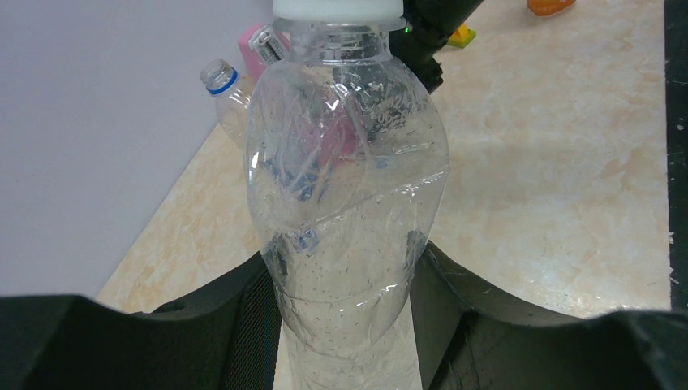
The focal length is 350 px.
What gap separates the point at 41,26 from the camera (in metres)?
0.47

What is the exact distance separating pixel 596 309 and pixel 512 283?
0.07 metres

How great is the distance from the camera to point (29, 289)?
49.0cm

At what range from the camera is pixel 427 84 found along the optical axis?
0.36 m

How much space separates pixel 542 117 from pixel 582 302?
225 mm

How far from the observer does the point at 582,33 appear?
1.547 ft

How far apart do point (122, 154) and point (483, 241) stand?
1.863ft

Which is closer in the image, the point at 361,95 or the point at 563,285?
the point at 361,95

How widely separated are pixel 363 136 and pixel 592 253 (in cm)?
33.2

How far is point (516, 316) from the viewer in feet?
0.22

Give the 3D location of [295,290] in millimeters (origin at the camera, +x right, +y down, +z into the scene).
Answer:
(-14, 25, 92)

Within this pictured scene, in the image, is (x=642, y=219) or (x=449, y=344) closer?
(x=449, y=344)

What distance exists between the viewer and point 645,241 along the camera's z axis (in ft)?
1.01

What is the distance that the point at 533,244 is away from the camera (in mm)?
344

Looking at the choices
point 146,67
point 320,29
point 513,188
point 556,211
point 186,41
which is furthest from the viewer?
point 186,41

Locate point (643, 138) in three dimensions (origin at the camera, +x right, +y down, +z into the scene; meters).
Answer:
(0.306, -0.059, 0.360)

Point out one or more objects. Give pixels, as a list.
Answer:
- plain clear bottle (345, 187)

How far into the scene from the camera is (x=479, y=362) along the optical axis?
73mm
